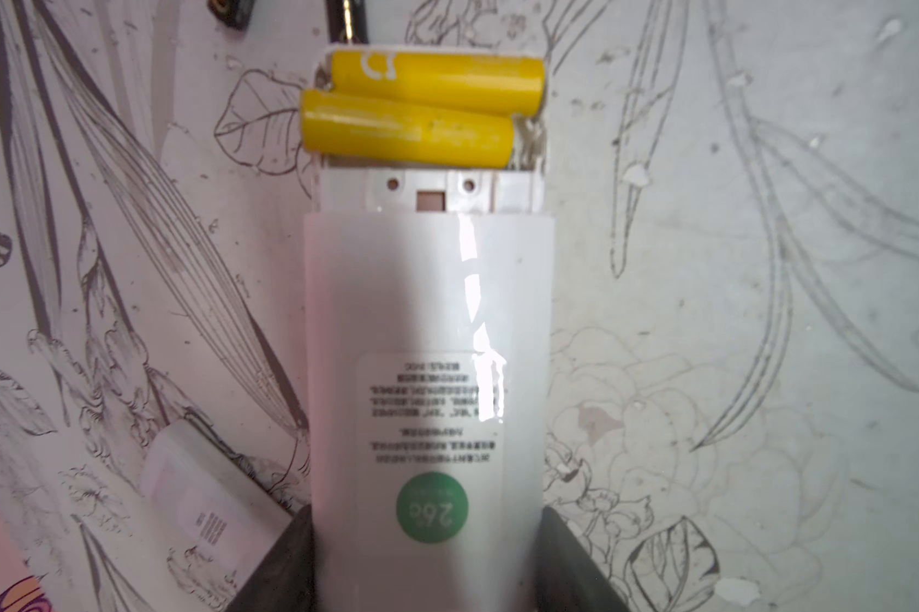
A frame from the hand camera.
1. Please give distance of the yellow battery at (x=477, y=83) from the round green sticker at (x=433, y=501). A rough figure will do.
8 cm
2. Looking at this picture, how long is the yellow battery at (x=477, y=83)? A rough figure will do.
4 cm
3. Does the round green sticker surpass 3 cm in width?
no
